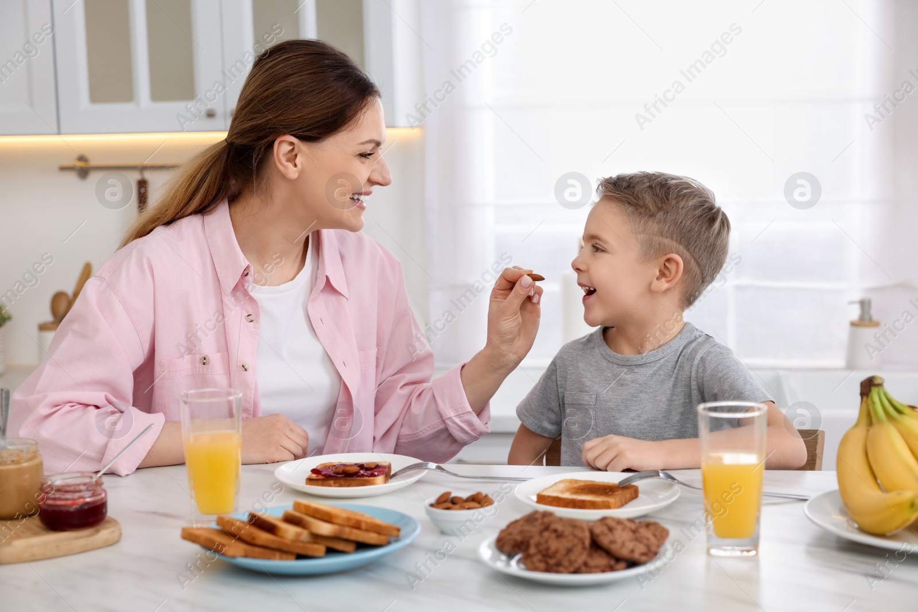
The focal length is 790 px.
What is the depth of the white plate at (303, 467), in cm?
110.2
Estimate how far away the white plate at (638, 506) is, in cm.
97.1
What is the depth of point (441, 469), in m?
1.134
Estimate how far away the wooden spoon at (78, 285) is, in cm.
282.8
